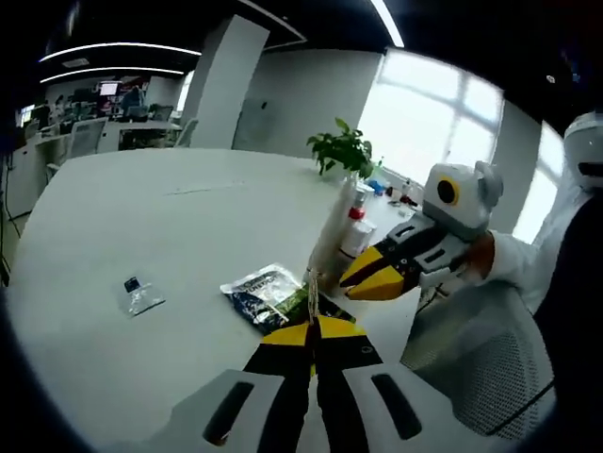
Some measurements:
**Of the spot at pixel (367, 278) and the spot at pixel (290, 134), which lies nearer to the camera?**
spot at pixel (367, 278)

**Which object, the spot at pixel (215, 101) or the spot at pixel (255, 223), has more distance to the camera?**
spot at pixel (215, 101)

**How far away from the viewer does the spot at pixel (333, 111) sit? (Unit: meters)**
2.48

